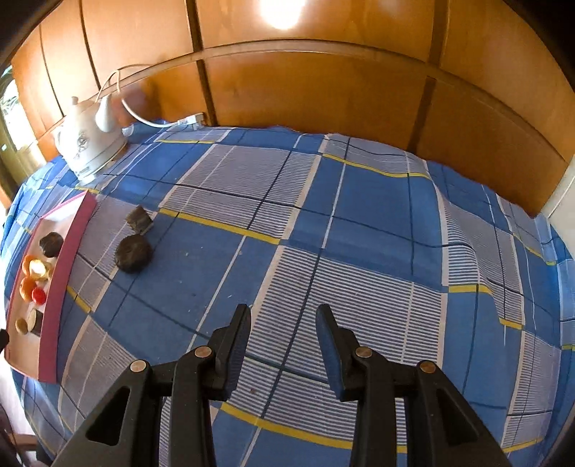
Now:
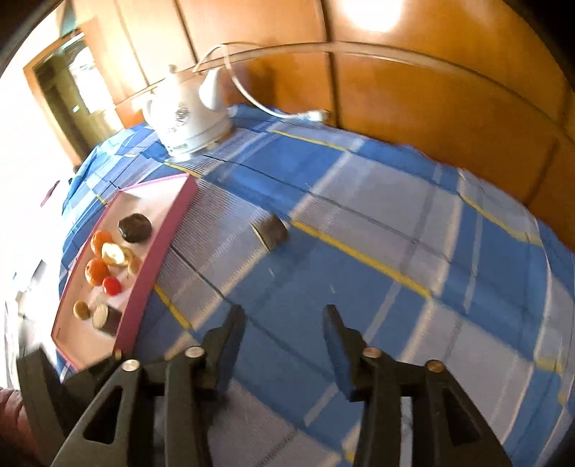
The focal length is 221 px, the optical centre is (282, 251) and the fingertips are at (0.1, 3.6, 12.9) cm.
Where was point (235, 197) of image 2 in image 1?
[122, 201]
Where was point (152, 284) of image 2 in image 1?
[65, 286]
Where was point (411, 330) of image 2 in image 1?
[260, 275]
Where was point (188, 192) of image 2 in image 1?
[87, 206]
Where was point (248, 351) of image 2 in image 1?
[127, 317]
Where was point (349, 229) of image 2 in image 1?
[203, 204]
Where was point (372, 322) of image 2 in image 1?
[223, 276]
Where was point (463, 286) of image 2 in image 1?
[320, 228]
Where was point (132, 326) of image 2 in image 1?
[52, 323]
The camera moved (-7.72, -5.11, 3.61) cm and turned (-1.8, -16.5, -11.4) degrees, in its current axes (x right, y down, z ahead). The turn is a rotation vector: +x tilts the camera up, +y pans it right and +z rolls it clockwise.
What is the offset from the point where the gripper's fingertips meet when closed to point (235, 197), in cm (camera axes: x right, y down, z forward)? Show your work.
In image 1: (122, 201)
Lens distortion: too large to triangulate
Depth by eye: about 27.9 cm
Right of the camera: about -6.1 cm
Down from the camera: about -7.1 cm
From the fingertips = (right, down, depth) - fingertips = (-6.1, -7.1, 27.9) - (0.1, 3.6, 12.9) = (-6.2, -10.7, 15.0) cm
Between the fingers? no
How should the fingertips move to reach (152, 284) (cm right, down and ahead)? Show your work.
In image 1: (65, 286)
Lens distortion: too large to triangulate
Depth by eye: about 22.0 cm
Right of the camera: about -15.0 cm
Down from the camera: about 3.9 cm
From the fingertips = (right, down, depth) - fingertips = (-15.0, 3.9, 22.0) - (0.1, 3.6, 12.9) = (-15.1, 0.3, 9.1) cm
Between the fingers? no
